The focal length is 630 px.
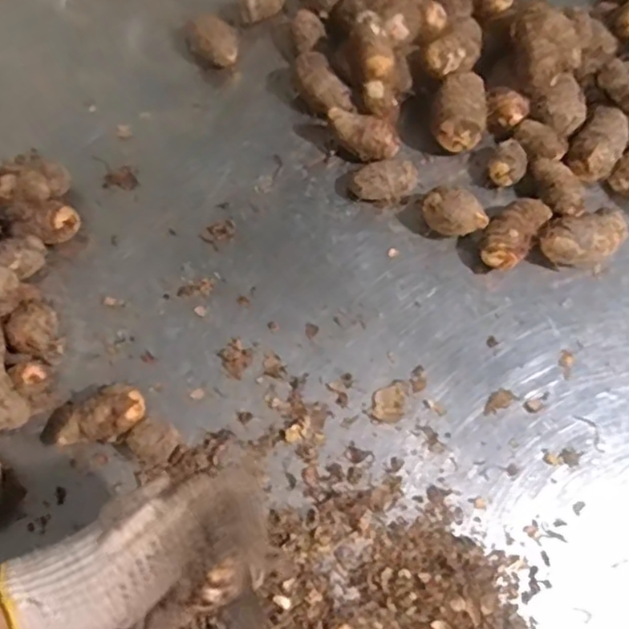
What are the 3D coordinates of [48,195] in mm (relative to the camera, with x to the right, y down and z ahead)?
(-240, -108, 573)

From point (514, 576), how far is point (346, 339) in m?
0.237

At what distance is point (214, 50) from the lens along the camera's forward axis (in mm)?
668

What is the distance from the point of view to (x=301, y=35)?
0.669m

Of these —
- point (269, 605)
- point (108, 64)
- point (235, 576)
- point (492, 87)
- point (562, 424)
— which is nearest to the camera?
point (235, 576)

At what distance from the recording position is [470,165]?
66.5 centimetres

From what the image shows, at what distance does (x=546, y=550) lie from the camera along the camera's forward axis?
1.686 feet

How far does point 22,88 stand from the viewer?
679mm

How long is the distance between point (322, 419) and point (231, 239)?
0.196m

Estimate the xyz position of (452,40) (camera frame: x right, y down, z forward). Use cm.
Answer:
(13.2, -26.4, 61.0)

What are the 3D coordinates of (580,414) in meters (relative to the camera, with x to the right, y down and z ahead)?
(0.233, 0.087, 0.555)

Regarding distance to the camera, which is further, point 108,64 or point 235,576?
point 108,64

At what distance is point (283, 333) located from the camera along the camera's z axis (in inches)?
22.67

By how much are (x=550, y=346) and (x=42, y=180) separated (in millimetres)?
484

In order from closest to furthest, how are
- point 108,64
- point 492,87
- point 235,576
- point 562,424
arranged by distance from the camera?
point 235,576 → point 562,424 → point 492,87 → point 108,64

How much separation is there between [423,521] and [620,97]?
1.451 feet

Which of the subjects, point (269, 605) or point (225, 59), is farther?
point (225, 59)

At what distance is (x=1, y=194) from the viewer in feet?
1.837

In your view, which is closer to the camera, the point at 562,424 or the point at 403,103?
the point at 562,424

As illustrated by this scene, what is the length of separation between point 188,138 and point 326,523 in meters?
0.405

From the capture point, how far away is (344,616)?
0.484 metres

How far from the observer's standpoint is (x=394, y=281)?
597mm

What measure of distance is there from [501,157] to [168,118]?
345mm
